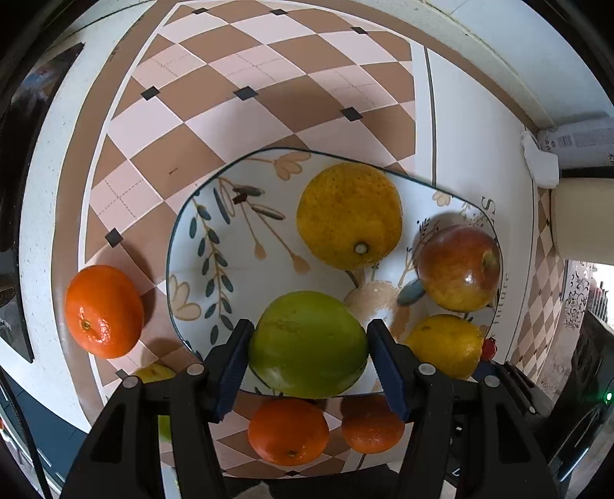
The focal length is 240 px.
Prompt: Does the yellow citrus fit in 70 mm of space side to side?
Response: Yes

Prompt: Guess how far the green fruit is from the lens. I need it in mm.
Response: ~89 mm

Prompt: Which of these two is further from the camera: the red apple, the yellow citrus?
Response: The red apple

